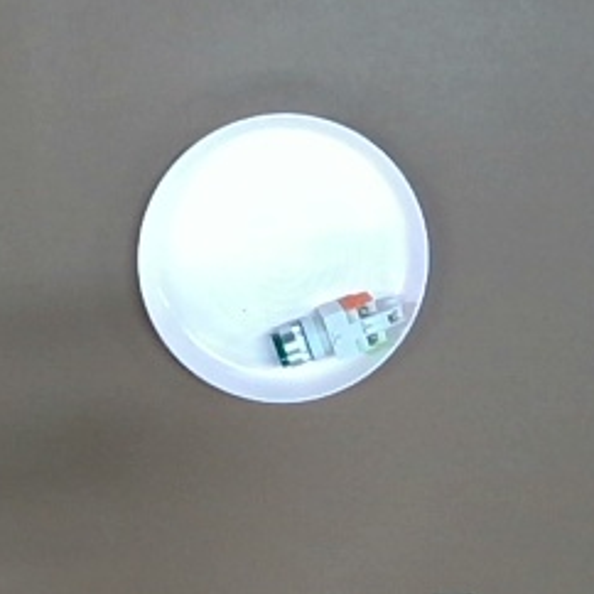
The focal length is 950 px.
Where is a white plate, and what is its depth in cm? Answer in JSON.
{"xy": [283, 217], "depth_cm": 61.5}
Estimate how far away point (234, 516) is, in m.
0.64
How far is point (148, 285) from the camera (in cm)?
60.8
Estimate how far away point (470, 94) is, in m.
0.61
